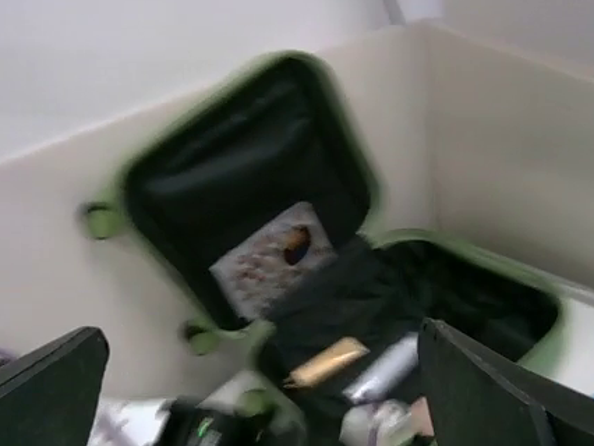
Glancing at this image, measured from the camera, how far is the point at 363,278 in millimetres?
1029

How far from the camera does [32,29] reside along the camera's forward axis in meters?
0.722

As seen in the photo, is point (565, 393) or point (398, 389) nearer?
point (565, 393)

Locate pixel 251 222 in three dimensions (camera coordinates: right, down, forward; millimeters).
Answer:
(-77, 0, 926)

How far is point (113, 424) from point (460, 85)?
86.2cm

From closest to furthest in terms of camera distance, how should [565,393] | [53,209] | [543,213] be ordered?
[565,393]
[53,209]
[543,213]

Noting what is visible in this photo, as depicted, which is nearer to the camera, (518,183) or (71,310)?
(71,310)

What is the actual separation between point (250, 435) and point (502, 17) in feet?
2.591

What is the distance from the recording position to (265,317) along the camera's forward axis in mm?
987

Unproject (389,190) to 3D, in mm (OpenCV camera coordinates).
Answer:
(199, -69, 1203)

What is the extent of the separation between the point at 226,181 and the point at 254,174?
0.166 ft

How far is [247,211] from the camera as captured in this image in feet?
2.999

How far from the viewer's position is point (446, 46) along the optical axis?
103.9 centimetres

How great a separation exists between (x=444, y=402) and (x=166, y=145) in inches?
28.94

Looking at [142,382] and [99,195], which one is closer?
[99,195]

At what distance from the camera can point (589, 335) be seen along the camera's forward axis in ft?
2.806

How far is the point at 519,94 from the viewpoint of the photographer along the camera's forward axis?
3.046 feet

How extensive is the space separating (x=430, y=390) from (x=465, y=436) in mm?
28

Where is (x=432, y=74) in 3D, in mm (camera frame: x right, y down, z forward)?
(266, -289, 1110)

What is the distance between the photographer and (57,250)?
83.0 centimetres

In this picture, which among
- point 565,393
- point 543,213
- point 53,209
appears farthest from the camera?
point 543,213

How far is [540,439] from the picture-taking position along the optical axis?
0.261 ft

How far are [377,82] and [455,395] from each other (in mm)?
1010
